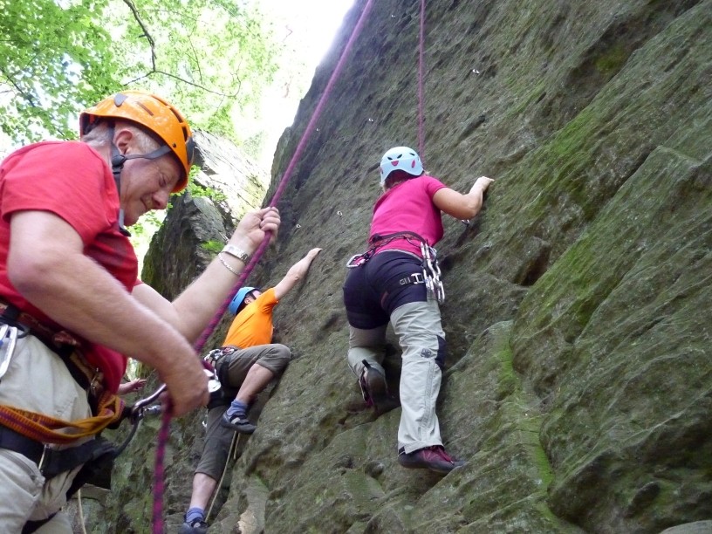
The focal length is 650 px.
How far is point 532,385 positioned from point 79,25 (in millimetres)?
10006

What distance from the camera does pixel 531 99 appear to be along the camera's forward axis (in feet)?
15.9

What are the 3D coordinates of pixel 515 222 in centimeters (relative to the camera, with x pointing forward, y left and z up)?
(397, -96, 27)

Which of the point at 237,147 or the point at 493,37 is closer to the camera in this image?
the point at 493,37

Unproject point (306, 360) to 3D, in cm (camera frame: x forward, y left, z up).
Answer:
(553, 42, -79)

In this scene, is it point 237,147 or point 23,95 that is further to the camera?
point 237,147

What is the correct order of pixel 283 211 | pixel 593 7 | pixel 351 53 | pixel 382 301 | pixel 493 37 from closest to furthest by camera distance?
pixel 382 301, pixel 593 7, pixel 493 37, pixel 283 211, pixel 351 53

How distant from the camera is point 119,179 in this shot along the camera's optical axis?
2.33 m

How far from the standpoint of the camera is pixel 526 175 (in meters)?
4.22

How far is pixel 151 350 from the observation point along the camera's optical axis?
6.17 ft

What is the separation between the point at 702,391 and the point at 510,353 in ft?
4.15

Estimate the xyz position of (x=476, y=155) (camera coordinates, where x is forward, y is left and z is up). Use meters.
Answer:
(5.29, -0.98, 0.90)

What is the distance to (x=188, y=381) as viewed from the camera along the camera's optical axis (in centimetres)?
197

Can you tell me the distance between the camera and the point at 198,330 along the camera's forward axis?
8.32ft

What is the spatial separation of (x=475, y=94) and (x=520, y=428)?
424 centimetres

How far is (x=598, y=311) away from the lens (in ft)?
9.01

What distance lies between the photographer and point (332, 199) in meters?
8.04

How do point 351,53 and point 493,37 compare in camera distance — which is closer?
point 493,37

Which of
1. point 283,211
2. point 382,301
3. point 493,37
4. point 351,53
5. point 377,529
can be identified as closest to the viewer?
point 377,529

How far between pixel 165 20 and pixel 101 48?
14.6 feet

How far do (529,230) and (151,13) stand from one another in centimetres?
1345

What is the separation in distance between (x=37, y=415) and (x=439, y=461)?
175 centimetres

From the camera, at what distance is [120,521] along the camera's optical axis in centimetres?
638
